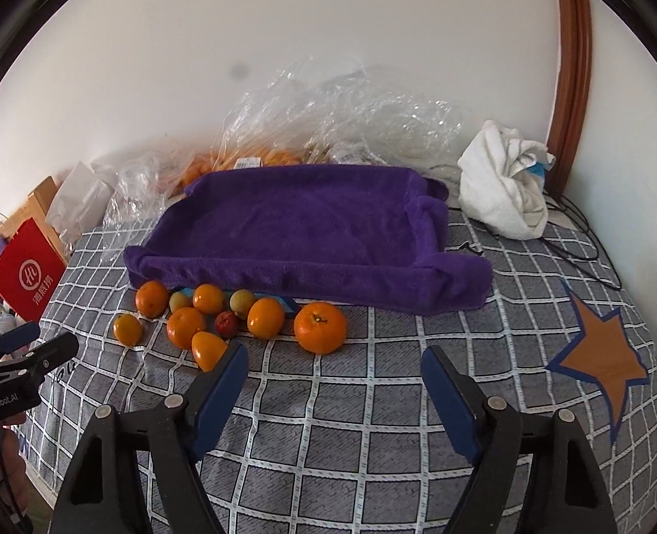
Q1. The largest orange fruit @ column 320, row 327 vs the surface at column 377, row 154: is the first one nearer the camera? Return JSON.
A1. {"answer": true}

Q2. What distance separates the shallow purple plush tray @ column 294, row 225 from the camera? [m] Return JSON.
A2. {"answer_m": 0.33}

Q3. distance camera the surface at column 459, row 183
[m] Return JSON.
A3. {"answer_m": 0.37}

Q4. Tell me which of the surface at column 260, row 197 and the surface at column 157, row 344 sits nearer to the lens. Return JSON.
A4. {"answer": "surface at column 157, row 344"}

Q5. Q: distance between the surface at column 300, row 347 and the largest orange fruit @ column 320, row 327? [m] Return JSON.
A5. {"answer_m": 0.03}

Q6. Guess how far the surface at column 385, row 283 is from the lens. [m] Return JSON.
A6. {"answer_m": 0.22}

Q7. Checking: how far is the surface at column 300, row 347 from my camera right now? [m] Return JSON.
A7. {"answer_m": 0.22}

